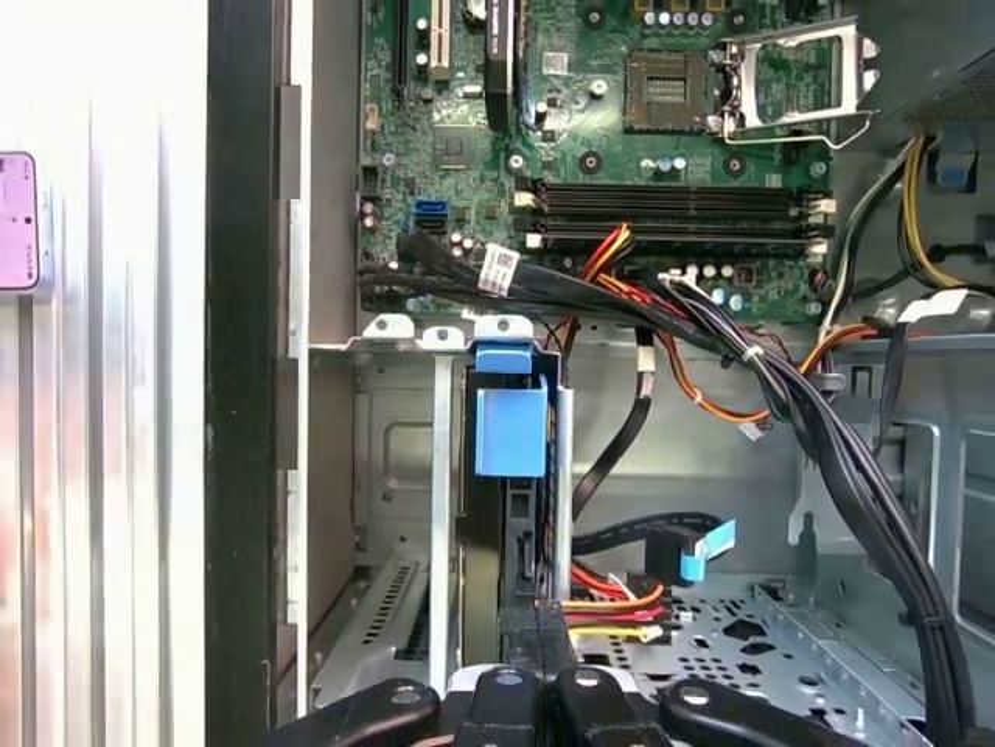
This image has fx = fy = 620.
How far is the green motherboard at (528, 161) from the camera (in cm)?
32.2
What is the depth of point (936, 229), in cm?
32.8
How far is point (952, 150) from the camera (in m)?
0.322
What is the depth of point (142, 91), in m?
0.338
